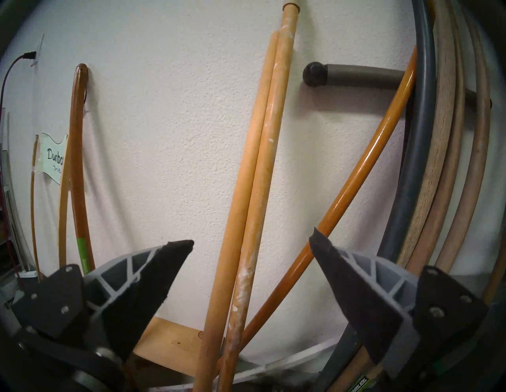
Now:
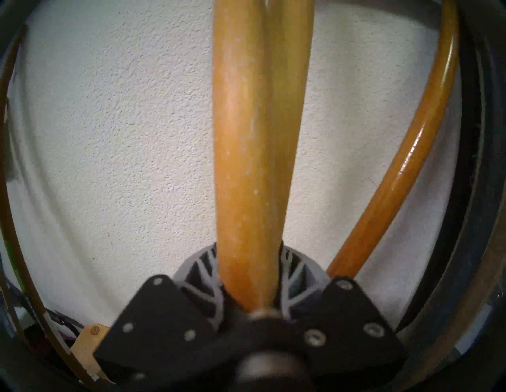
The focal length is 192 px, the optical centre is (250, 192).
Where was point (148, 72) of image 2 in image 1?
[203, 145]
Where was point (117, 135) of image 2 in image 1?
[180, 177]
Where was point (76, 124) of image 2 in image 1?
[151, 166]
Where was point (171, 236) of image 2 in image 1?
[204, 241]
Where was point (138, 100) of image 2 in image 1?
[195, 160]
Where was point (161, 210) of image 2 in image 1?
[201, 224]
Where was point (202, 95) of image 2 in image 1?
[234, 163]
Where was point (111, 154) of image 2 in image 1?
[174, 188]
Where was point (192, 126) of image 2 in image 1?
[226, 178]
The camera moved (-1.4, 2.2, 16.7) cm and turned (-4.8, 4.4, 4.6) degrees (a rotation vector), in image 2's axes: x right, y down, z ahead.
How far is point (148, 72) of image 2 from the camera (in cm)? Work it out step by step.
Match in image 1: (203, 145)
Lens distortion: too large to triangulate
Estimated depth ~ 20.5 cm
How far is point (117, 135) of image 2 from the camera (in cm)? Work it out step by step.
Match in image 1: (180, 177)
Lens distortion: too large to triangulate
Estimated depth ~ 23.5 cm
